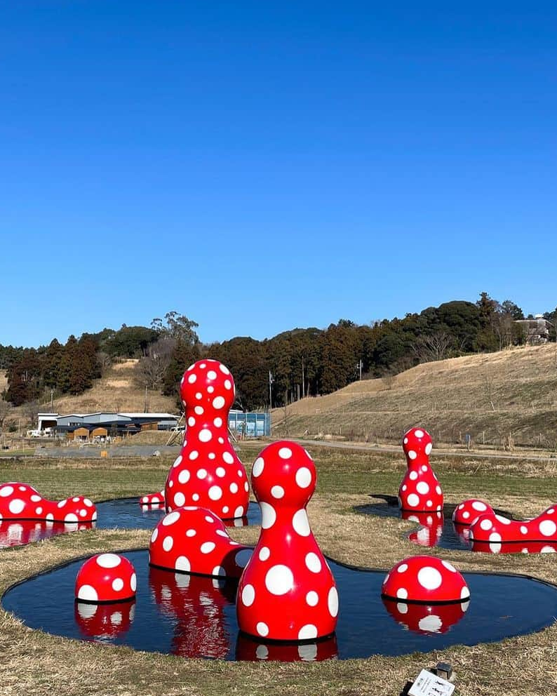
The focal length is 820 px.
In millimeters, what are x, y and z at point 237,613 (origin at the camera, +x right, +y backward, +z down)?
(-509, -10146, 3290)

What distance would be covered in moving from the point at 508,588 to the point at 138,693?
23.0 ft

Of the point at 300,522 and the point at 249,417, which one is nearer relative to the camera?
the point at 300,522

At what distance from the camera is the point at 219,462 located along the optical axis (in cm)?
1872

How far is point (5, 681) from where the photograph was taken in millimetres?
8059

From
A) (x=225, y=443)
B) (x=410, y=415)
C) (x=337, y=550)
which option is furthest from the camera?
(x=410, y=415)

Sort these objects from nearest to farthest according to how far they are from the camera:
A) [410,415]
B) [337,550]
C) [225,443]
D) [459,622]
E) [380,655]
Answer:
[380,655], [459,622], [337,550], [225,443], [410,415]

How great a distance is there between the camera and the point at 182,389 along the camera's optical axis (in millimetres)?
18972

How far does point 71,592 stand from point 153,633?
2692 mm

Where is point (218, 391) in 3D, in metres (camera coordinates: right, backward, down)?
(-1.38, -18.79, 1.00)

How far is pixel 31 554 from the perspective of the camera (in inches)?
594

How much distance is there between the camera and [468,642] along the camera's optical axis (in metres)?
9.87

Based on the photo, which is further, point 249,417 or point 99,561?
point 249,417

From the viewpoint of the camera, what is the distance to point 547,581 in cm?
1310

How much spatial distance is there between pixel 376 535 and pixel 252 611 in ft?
26.6

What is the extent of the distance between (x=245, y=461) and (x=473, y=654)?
29.3 m

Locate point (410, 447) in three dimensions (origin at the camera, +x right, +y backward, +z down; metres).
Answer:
(3.32, -20.82, 2.52)

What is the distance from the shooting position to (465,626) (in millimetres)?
10591

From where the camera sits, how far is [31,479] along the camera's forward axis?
98.0ft

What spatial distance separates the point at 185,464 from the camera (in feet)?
60.6

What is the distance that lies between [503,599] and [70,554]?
25.6ft

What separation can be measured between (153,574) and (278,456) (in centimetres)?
503

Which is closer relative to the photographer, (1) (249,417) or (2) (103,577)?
(2) (103,577)
